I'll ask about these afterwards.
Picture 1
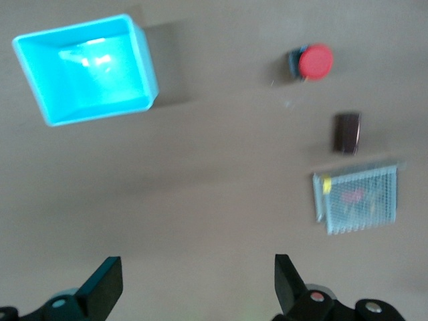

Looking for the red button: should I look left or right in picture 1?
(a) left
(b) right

b

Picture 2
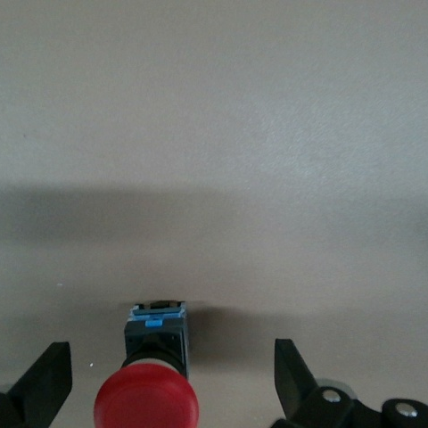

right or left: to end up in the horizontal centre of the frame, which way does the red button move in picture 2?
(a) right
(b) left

a

